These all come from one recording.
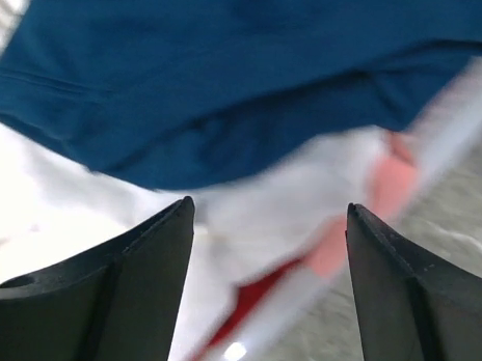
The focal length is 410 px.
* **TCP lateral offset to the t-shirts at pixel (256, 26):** Left 7 mm
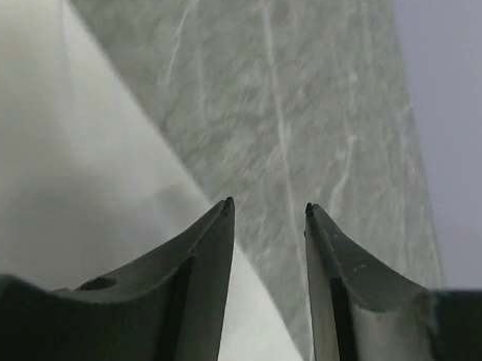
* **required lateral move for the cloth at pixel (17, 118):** Left
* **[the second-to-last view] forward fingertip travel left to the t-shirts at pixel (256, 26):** 68 mm
